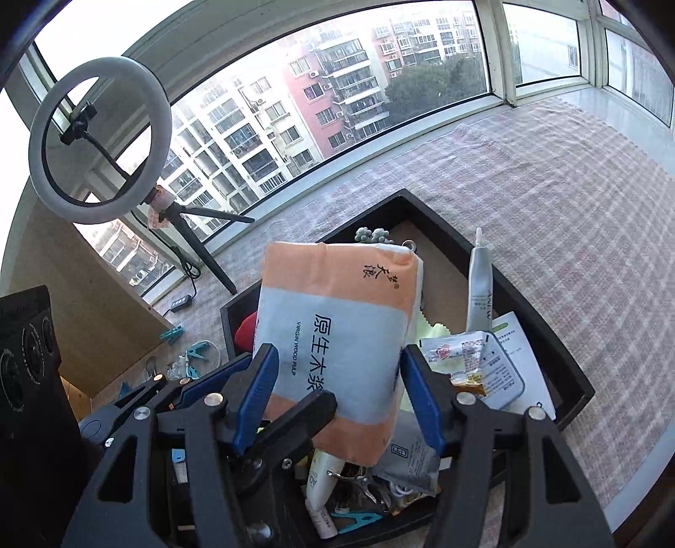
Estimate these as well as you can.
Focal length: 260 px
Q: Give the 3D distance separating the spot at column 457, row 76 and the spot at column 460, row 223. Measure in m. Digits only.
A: 0.422
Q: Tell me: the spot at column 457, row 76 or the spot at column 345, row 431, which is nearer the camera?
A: spot at column 345, row 431
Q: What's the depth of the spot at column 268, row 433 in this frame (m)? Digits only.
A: 0.080
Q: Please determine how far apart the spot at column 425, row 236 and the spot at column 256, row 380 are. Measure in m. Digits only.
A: 0.314
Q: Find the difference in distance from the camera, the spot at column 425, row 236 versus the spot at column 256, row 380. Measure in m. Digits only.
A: 0.257
